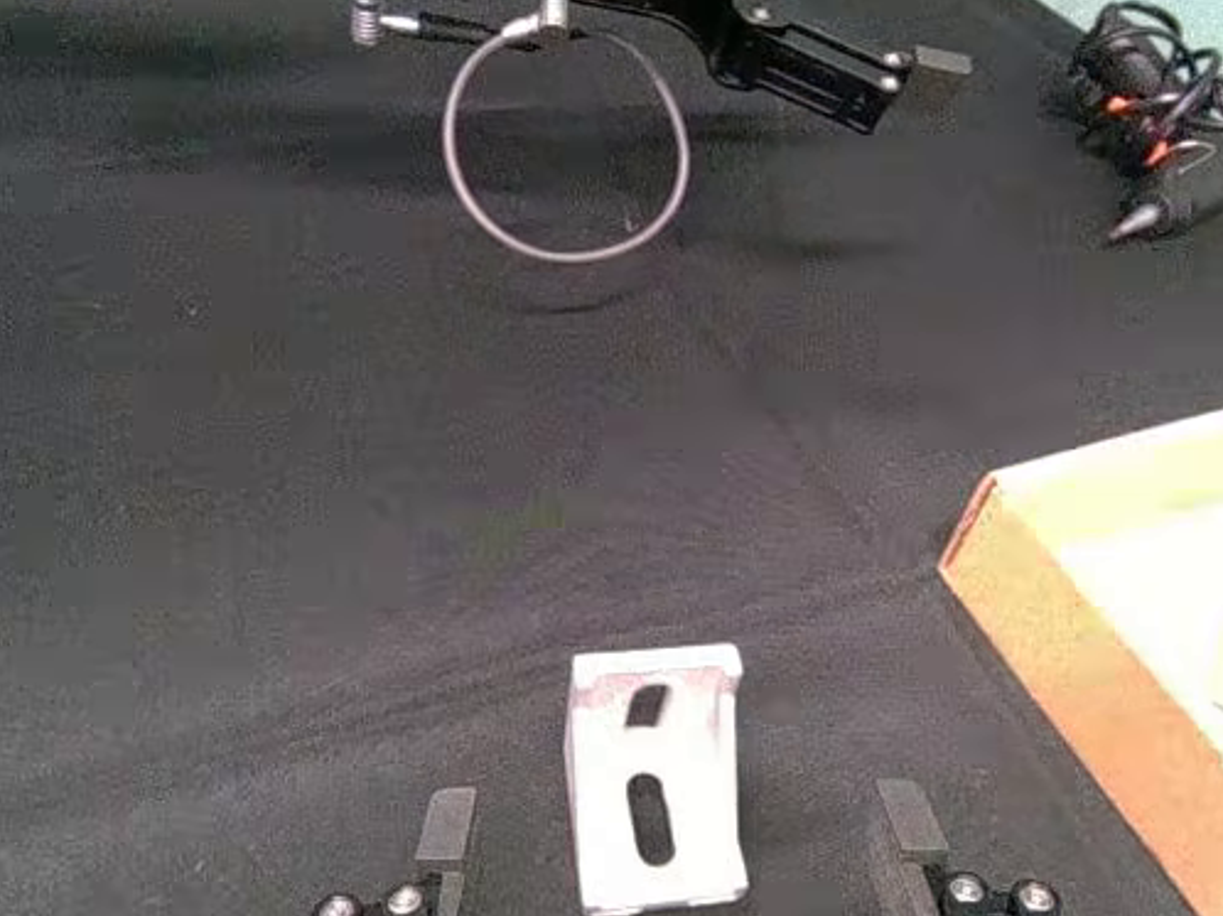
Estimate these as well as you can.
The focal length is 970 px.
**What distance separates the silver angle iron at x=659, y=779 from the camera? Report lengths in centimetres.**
approximately 22.0 centimetres

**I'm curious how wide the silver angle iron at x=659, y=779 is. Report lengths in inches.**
approximately 1.5 inches

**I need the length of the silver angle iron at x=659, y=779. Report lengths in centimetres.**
approximately 5.5 centimetres

